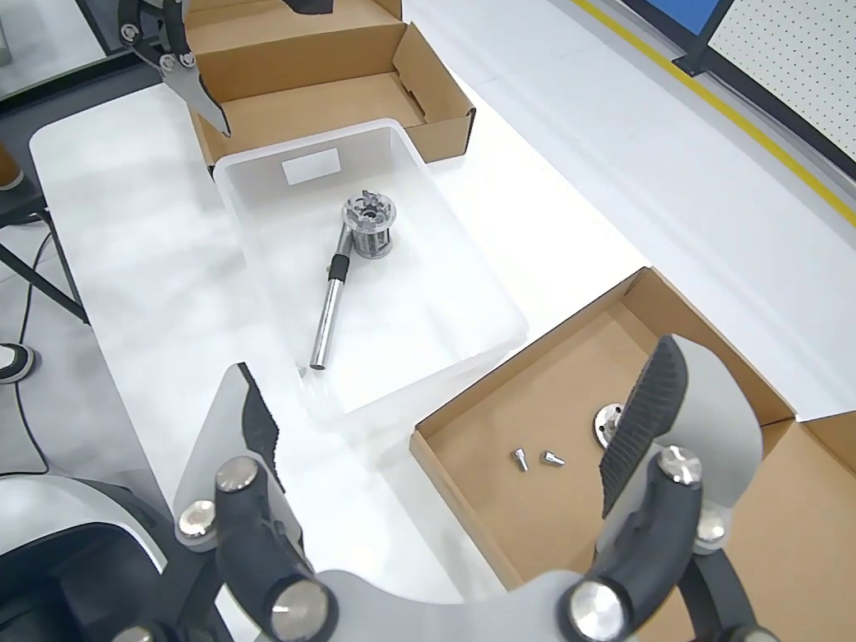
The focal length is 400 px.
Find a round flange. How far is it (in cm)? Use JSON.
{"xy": [605, 416], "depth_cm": 40.0}
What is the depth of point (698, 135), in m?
1.645
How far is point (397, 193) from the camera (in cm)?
49.9
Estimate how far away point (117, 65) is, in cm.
108.3
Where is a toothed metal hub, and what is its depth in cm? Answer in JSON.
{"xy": [370, 220], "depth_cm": 41.7}
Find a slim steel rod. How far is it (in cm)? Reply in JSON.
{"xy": [330, 309], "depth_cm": 41.6}
